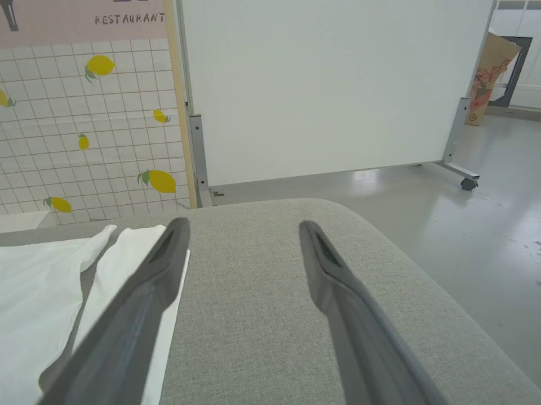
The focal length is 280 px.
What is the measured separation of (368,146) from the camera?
1223mm

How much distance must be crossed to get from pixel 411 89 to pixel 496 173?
699 millimetres

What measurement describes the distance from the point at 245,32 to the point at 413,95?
0.71m

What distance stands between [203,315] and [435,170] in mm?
1553

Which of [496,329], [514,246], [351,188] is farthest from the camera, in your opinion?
[351,188]

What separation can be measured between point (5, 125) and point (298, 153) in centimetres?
97.4

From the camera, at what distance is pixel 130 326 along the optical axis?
63 mm

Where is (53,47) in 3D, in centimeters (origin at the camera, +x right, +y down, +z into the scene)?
(-55.3, -40.0, 63.2)

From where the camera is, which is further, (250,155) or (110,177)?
(250,155)

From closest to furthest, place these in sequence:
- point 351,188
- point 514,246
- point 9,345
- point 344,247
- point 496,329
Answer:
point 9,345
point 344,247
point 496,329
point 514,246
point 351,188

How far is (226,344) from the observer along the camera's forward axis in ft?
0.77

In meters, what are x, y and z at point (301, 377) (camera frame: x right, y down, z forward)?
(0.024, 0.137, 0.221)

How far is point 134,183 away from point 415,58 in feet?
3.63

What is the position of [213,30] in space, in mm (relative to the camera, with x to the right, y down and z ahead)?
(-177, -539, 847)

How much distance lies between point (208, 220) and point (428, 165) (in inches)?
57.34

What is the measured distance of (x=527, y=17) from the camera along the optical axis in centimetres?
215.1

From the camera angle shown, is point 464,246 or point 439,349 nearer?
point 439,349

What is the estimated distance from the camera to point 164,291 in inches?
3.11

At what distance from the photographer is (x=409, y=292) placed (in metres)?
0.32

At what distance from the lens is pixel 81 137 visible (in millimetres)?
753

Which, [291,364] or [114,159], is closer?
[291,364]

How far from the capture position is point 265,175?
1157 mm

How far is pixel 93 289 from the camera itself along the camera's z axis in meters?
0.27
